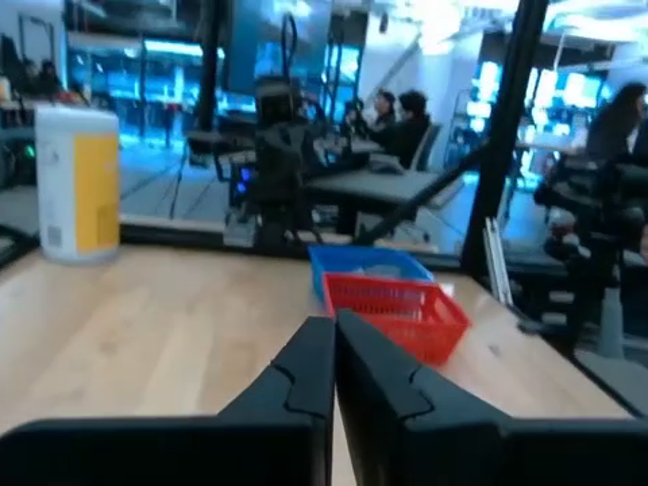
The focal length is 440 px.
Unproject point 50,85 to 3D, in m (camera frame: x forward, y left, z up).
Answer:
(3.801, 2.501, 1.441)

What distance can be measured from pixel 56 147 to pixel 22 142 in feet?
12.817

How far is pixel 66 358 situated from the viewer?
0.397 meters

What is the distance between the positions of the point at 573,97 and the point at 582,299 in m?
3.991

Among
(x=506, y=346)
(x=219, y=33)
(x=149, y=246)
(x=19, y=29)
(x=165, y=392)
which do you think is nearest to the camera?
(x=165, y=392)

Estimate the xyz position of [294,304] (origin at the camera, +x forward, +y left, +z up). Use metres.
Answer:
(0.586, 0.040, -0.083)

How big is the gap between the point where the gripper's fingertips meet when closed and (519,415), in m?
0.389

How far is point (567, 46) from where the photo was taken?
4062 millimetres

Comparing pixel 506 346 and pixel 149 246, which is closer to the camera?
pixel 506 346

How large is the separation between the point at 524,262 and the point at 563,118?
3.939 meters

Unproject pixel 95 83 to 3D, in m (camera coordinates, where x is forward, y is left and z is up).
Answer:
(3.916, 2.136, 1.494)

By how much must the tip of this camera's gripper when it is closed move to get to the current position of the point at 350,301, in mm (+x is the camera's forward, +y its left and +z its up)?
(451, -31, -54)

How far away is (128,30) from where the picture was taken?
12.767ft

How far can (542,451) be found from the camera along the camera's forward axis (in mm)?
37

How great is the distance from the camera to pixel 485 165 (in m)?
0.757

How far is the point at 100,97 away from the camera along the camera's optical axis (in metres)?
3.939

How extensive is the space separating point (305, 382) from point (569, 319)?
36.22 inches

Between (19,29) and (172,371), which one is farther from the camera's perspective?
(19,29)

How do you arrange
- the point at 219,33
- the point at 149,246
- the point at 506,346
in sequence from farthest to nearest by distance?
the point at 219,33 → the point at 149,246 → the point at 506,346

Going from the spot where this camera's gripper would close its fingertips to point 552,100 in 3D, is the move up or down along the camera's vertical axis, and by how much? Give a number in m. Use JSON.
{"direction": "up", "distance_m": 1.324}

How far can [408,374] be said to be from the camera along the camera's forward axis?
7.2 cm

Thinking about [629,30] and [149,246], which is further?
[629,30]

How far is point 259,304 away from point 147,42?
13.657 ft

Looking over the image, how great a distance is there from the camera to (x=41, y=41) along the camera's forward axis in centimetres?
369.7

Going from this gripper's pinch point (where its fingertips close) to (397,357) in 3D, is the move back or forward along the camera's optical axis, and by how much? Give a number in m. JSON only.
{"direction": "back", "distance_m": 0.030}

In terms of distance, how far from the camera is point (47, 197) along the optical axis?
1.921ft

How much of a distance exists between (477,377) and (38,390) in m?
0.424
